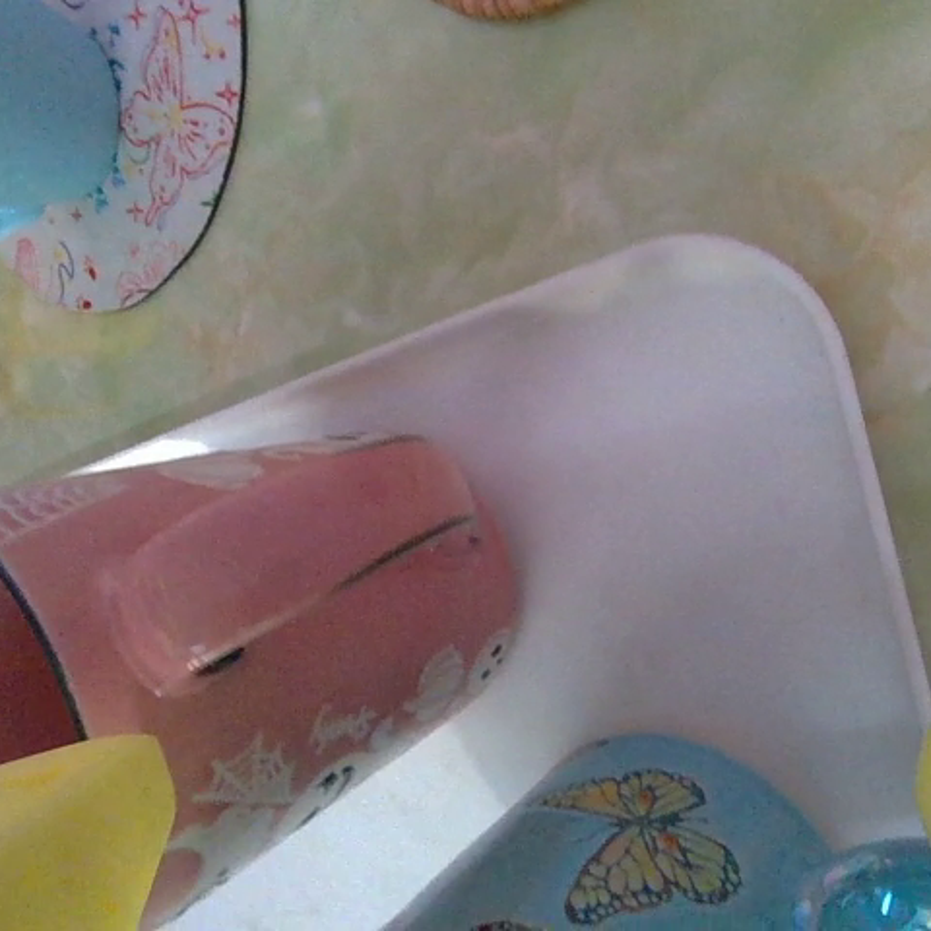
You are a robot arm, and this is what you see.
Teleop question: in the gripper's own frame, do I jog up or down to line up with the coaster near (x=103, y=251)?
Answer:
up
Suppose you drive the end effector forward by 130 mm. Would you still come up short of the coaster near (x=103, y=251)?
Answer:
yes
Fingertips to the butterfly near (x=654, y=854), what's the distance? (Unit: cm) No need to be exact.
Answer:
6 cm
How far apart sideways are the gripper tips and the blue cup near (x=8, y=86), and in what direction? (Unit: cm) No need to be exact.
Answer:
16 cm to the left
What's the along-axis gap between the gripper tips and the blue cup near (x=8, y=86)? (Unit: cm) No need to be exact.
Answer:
19 cm
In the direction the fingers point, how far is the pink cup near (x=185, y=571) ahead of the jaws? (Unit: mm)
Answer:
16 mm
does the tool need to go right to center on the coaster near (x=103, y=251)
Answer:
no
